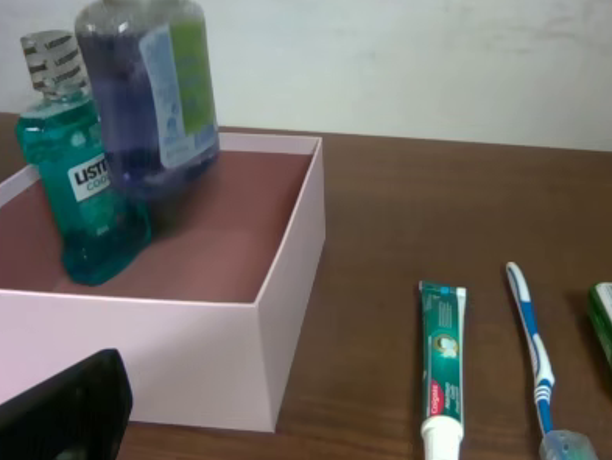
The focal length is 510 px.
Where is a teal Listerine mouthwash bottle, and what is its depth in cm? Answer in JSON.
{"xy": [103, 225], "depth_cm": 36.0}
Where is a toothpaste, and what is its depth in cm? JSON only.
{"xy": [443, 300], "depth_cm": 34.9}
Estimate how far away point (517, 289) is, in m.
0.366
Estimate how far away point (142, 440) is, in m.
0.270
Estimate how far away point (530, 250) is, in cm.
42.8
